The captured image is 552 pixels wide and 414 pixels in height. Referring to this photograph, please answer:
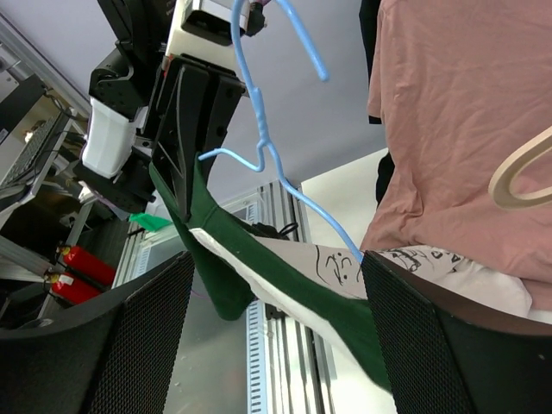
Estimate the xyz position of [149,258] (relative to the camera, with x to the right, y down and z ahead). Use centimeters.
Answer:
(-38.8, 14.3, 100.8)

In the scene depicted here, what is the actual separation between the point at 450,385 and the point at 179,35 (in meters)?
0.28

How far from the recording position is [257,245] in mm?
264

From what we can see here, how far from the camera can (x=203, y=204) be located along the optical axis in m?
0.27

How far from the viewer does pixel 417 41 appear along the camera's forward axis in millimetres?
471

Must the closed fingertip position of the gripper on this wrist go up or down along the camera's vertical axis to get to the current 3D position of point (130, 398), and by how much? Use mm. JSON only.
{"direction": "down", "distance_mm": 29}

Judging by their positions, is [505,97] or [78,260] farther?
[78,260]

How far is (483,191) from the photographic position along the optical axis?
1.866ft

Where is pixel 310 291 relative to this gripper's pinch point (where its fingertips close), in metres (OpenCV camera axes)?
(0.026, 0.044, 0.113)

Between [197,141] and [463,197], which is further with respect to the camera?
[463,197]

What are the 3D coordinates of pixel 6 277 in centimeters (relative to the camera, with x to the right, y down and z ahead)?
(-173.5, 42.3, 212.2)

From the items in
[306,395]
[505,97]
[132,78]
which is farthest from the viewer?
[306,395]

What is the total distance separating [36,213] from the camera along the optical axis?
2626mm

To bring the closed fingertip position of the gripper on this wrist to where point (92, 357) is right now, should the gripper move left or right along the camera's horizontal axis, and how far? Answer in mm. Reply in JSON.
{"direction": "left", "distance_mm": 37}

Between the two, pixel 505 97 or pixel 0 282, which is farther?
pixel 0 282

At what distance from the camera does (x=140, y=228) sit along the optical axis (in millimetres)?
1133

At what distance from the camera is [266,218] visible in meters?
0.89

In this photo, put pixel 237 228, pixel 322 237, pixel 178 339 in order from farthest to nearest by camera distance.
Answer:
pixel 322 237 → pixel 237 228 → pixel 178 339

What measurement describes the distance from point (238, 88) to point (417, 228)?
477 millimetres

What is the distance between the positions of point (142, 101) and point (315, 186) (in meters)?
0.58

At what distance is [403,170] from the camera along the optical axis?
60.8 centimetres

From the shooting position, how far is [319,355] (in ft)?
1.99

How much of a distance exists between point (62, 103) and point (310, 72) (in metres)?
0.57

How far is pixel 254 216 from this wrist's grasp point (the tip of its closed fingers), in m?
0.76

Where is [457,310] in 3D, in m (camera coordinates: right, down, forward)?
(0.041, 0.023, 0.077)

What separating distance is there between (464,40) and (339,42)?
308 mm

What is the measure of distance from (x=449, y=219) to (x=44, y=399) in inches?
25.71
